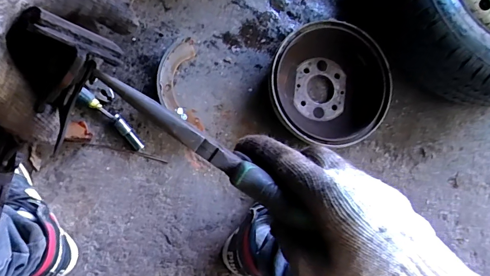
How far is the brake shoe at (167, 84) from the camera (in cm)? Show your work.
Opposite edges: (189, 37), (200, 130)
True size parallel to the image plane ≈ 18.4 cm
Size in pixels = sqrt((200 - 189)^2 + (130 - 37)^2) = 94 px
Focal length ≈ 360 px
Depth = focal length * true size / size in pixels = 360 * 18.4 / 94 = 70.5 cm
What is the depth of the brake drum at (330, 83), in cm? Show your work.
Opposite edges: (330, 19), (330, 147)
True size parallel to the image plane ≈ 26.5 cm
Size in pixels = 147 - 19 = 128 px
Depth = focal length * true size / size in pixels = 360 * 26.5 / 128 = 74.5 cm
